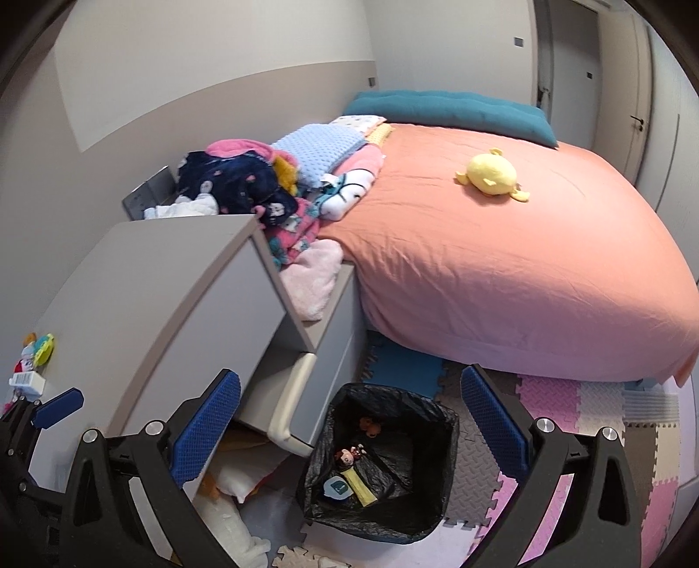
depth check: the surface at 374,463 vs the surface at 159,170, which is farther
the surface at 374,463

Please report the distance between the lens and the surface at 302,118. In centimeters, please.
112.6 centimeters

how far away is the surface at 483,412 from the camera in this shot
In centimeters, please.
8.6 centimeters

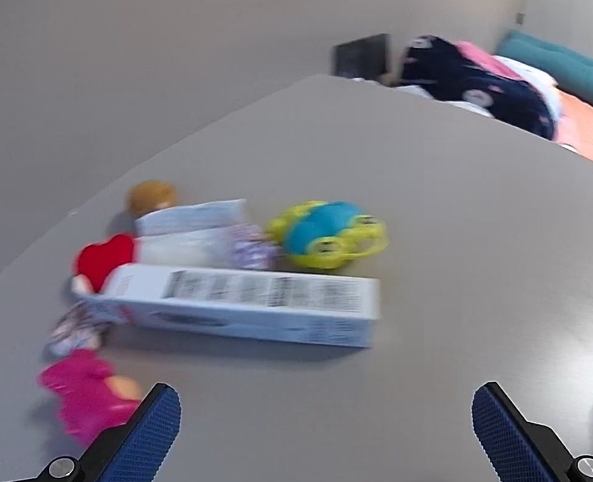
depth check: the surface at 409,356 vs the surface at 473,96, which is farther
the surface at 473,96

Please report the distance between the lens and the surface at 284,133. In centimeters, please.
38.1 centimeters

how far away is the surface at 567,473 from the camera in this shot
In centimeters, please.
5.4 centimeters

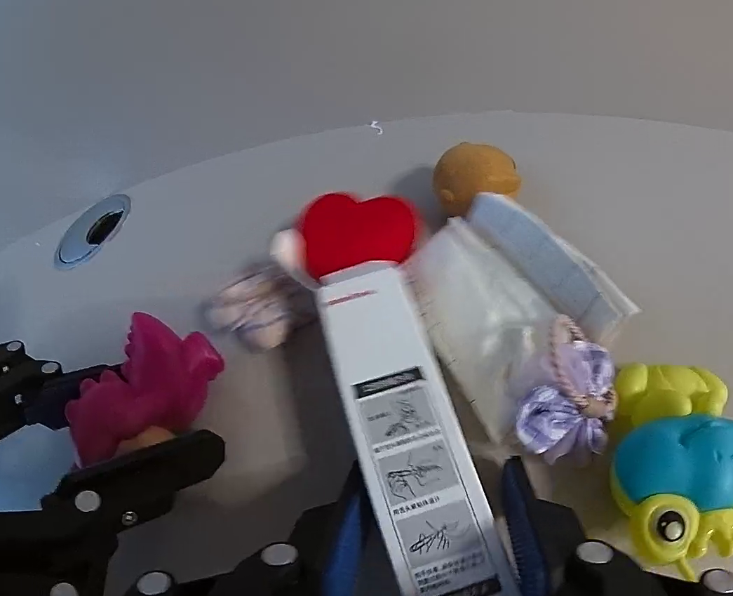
depth check: the surface at 512,377 vs the surface at 548,123, which is farther
the surface at 548,123

Please report the distance between the lens and the surface at 291,154. In centimeters, please.
26.7 centimeters

how far away is the surface at 576,425 from the camera in this shot
In centimeters, please.
11.4 centimeters

